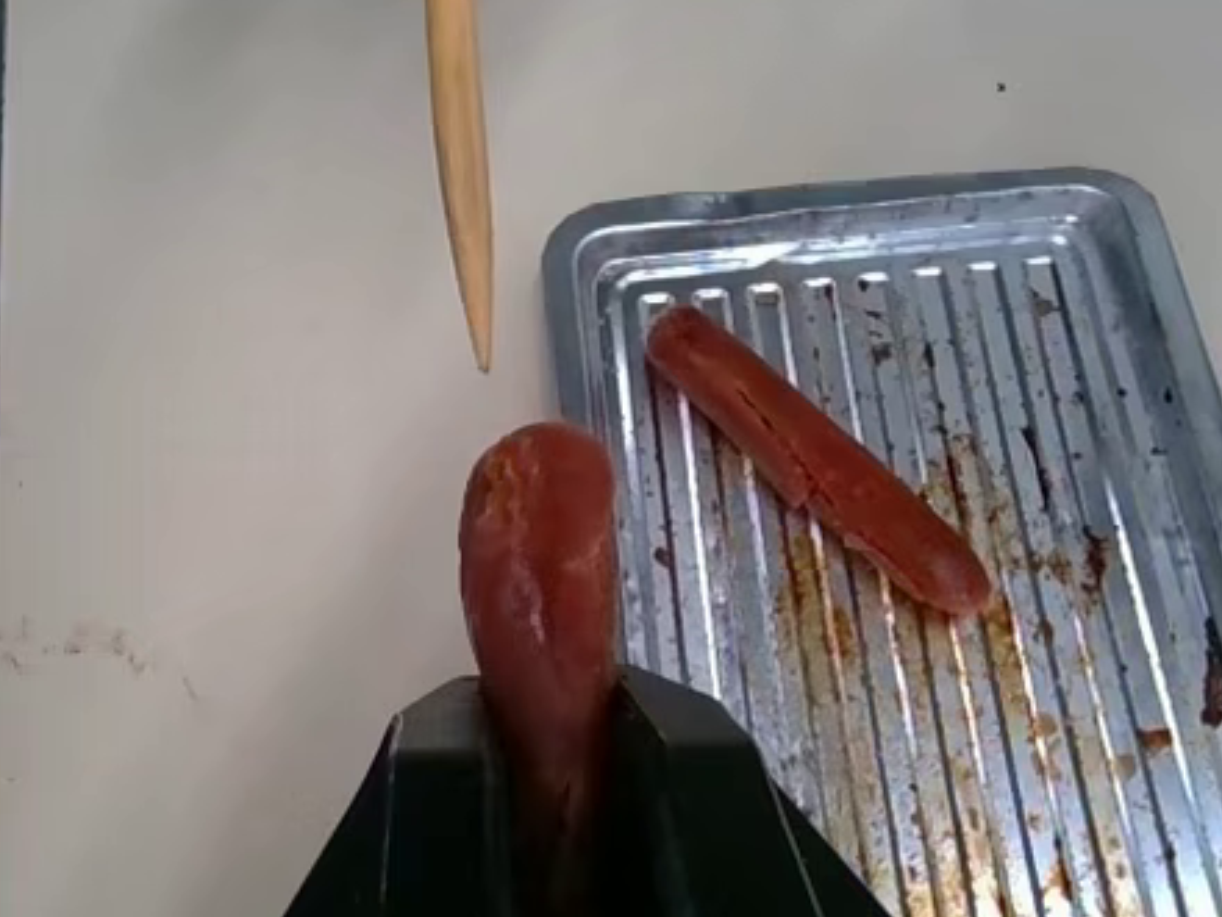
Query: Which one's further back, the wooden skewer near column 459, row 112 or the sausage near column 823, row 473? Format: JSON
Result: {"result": "sausage"}
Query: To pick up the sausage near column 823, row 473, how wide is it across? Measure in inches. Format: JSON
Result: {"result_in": 0.7}
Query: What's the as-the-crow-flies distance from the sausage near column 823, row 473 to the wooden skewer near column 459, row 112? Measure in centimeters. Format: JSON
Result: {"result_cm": 14.2}
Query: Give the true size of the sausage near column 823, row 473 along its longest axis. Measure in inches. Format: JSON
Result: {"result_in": 3.6}
